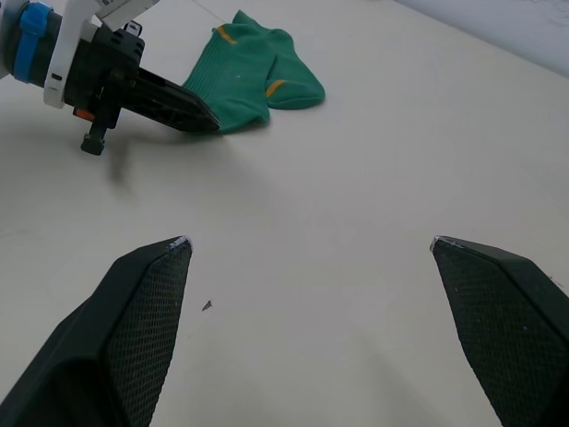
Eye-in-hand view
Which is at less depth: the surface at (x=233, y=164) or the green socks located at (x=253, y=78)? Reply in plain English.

Going with the surface at (x=233, y=164).

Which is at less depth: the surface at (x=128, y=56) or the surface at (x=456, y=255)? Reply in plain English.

Going with the surface at (x=456, y=255).

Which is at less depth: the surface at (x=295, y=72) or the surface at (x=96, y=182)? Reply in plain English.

Going with the surface at (x=96, y=182).

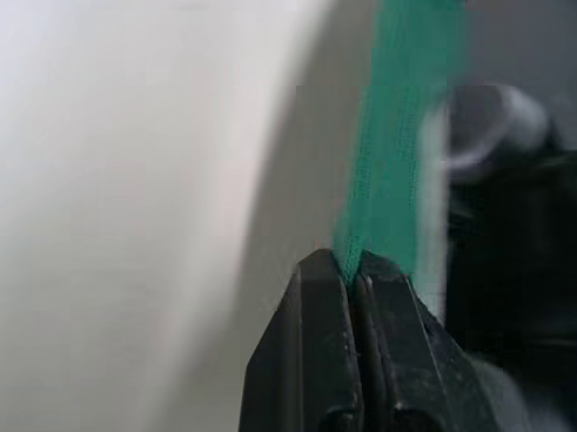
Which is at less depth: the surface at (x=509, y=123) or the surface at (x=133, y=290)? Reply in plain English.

Going with the surface at (x=133, y=290).

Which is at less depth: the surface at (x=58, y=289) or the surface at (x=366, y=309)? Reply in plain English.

Going with the surface at (x=366, y=309).

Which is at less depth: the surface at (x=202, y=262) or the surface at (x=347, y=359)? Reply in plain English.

Going with the surface at (x=347, y=359).

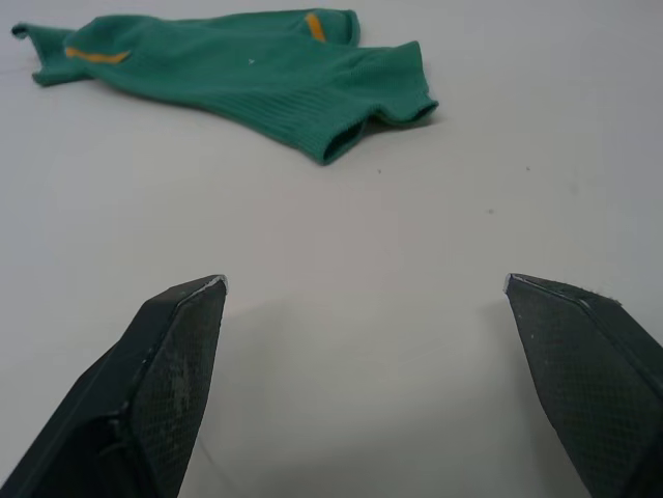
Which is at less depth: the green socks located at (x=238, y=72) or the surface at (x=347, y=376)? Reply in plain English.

Going with the surface at (x=347, y=376).

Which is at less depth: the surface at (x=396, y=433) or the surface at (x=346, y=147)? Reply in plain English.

Going with the surface at (x=396, y=433).

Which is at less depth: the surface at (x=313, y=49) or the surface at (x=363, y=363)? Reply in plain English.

Going with the surface at (x=363, y=363).

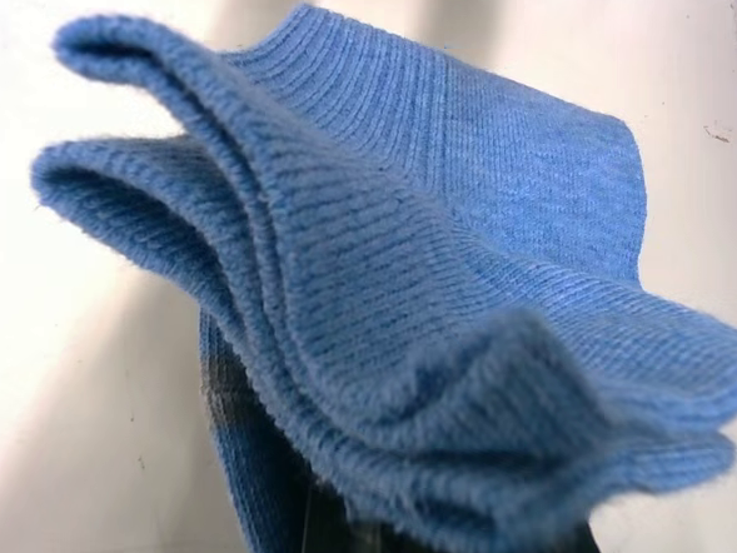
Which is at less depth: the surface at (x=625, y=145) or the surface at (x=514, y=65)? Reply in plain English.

Going with the surface at (x=625, y=145).

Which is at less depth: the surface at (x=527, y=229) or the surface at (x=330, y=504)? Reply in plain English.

Going with the surface at (x=330, y=504).

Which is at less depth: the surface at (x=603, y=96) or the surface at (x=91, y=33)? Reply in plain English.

Going with the surface at (x=91, y=33).

